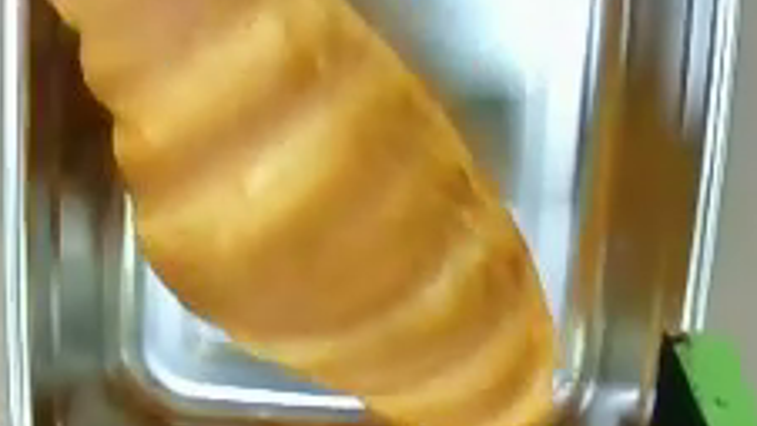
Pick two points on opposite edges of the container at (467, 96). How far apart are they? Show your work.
Physical size ≈ 12.8 cm
Endpoints: (5, 76), (725, 108)
Apparent size = √((725 - 5)² + (108 - 76)²) = 721 px
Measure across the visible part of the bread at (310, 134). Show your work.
Physical size ≈ 5.6 cm
Endpoints: (162, 274), (396, 53)
Apparent size = √((396 - 162)² + (274 - 53)²) = 322 px
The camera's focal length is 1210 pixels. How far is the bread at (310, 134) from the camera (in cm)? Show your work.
Depth = focal length · physical size / apparent size = 1210 · 5.6 / 322 = 21.0 cm
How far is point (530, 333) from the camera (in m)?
0.217
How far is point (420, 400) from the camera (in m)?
0.213
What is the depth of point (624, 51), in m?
0.242
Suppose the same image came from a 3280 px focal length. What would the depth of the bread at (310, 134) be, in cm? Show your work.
Depth = focal length · physical size / apparent size = 3280 · 5.6 / 322 = 57.0 cm
